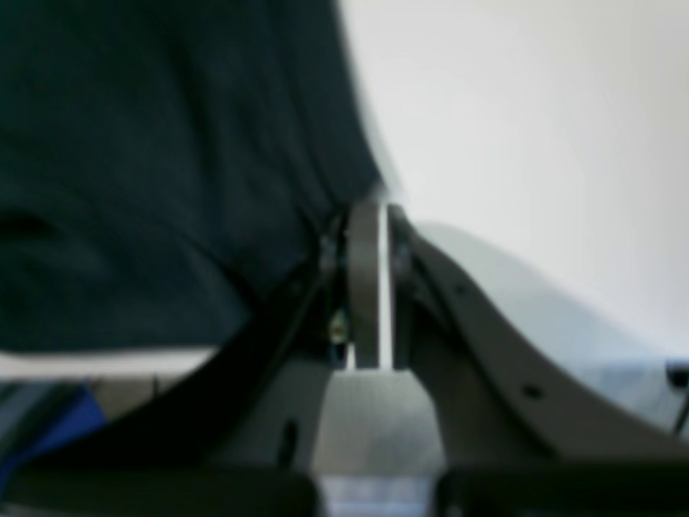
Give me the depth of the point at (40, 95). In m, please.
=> Roughly 0.127 m from the viewpoint.
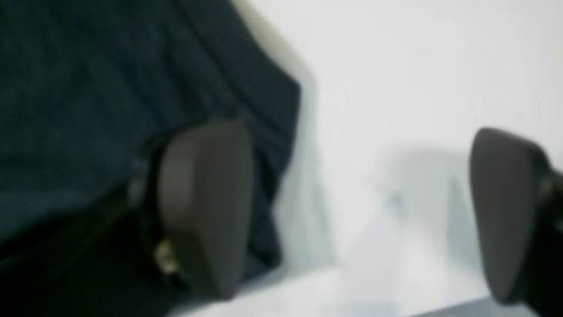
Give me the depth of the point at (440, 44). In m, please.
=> Roughly 0.136 m from the viewpoint.
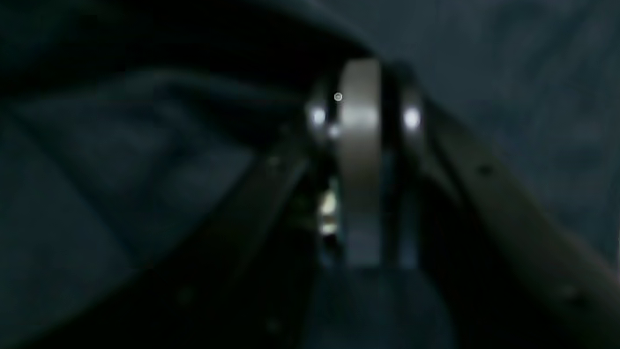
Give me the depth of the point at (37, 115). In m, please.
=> Roughly 0.109 m from the viewpoint.
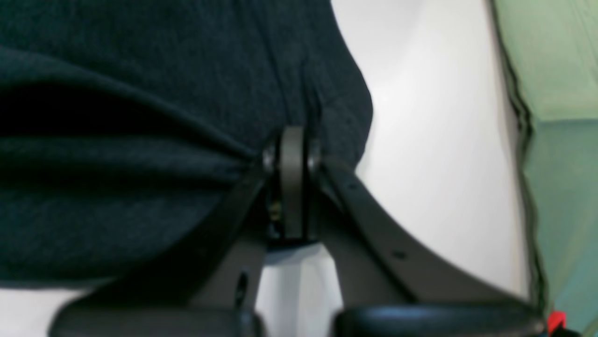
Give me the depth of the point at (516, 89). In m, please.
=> Roughly 0.185 m from the viewpoint.
